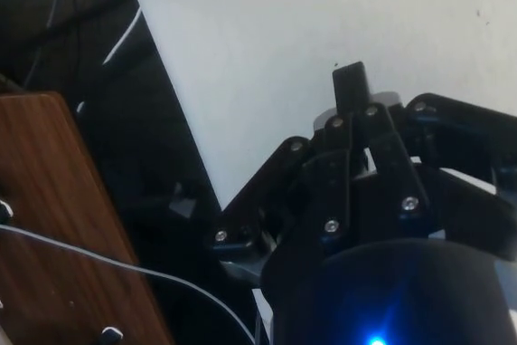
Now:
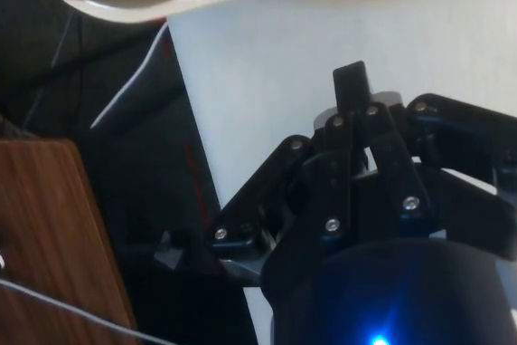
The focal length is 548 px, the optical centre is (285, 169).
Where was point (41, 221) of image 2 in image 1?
[40, 170]
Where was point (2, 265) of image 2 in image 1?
[11, 214]
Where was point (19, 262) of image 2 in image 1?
[26, 211]
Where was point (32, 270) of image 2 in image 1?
[38, 217]
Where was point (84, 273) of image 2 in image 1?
[85, 217]
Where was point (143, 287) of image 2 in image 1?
[160, 237]
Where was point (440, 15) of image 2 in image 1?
out of view
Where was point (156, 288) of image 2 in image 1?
[173, 237]
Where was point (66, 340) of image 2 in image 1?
[77, 280]
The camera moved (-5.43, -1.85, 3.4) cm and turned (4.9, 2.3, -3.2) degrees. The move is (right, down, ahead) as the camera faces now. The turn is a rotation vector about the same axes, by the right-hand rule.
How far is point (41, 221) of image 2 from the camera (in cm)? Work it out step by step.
In image 1: (40, 170)
Lens distortion: small
Without the rotation = (40, 170) rotated by (-4.9, -2.3, 3.2) degrees = (11, 203)
Parallax in x = 11 - 41 = -30 px
Pixels from centre = 11 - 285 = -274 px
Depth = (focal length · move right - pixels from centre · move ahead) / parallax = (548 · (-5.43) - (-274) · 3.4) / (-30) = (-2975.64 - (-931.6)) / (-30) = -2044.04 / (-30) = 68.1 cm
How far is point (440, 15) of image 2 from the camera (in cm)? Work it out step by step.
In image 1: out of view, so can't triangulate
Depth ≈ 37.8 cm
